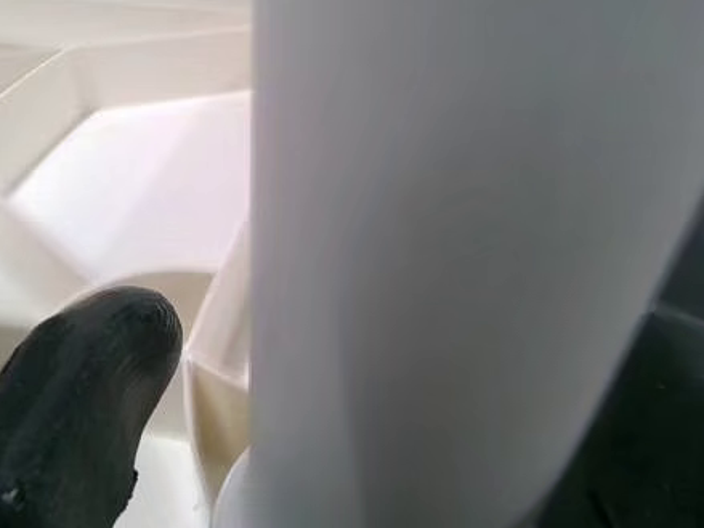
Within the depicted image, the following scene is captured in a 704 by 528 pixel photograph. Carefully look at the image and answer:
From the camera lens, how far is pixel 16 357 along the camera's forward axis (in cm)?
6.9

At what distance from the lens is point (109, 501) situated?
0.232 ft

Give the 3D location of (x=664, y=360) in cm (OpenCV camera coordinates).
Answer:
(3.4, 1.0, 7.4)

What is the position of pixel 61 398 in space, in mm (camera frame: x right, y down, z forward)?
(-30, 14, 64)

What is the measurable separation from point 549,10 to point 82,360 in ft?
0.188

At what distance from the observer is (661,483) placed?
0.235 feet

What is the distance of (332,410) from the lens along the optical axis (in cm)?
6.3

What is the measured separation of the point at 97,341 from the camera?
0.074m

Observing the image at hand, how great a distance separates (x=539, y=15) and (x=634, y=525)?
0.057 meters

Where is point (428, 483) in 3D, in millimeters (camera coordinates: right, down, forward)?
(7, 21, 65)

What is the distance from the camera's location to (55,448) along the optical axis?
2.40 inches

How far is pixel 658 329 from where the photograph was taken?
0.076 m

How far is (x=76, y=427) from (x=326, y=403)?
0.084 ft

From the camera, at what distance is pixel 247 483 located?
8.1cm

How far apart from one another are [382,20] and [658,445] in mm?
53

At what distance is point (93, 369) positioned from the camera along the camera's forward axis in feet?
0.229
